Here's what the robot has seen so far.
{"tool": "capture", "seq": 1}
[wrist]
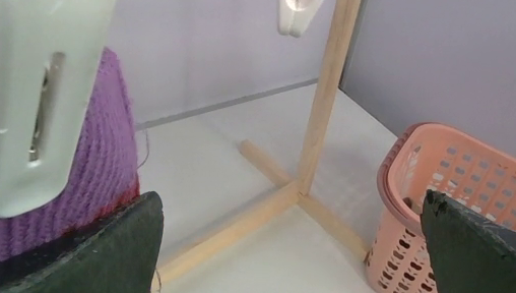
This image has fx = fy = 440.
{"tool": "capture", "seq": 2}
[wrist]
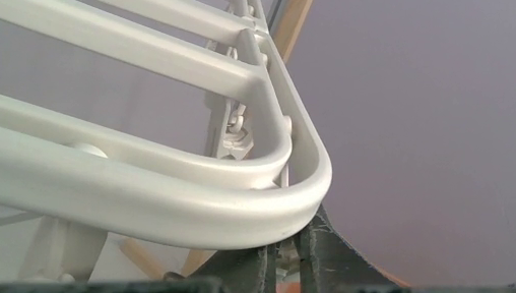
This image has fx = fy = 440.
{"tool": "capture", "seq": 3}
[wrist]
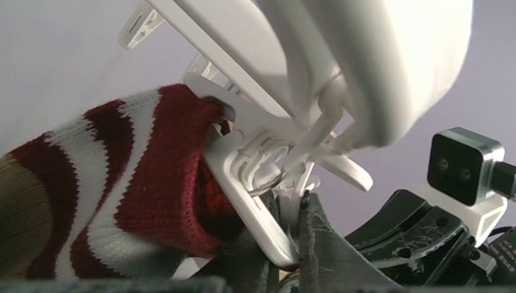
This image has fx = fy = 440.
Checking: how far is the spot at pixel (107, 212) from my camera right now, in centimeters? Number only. 12.0
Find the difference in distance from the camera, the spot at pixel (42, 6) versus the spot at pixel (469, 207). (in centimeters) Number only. 37.5
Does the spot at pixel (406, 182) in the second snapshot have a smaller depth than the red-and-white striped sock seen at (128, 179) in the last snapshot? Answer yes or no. No.
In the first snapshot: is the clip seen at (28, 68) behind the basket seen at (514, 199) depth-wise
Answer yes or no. No.
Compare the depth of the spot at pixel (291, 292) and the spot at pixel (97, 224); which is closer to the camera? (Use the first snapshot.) spot at pixel (97, 224)
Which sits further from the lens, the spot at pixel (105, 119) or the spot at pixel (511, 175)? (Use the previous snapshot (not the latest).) spot at pixel (105, 119)
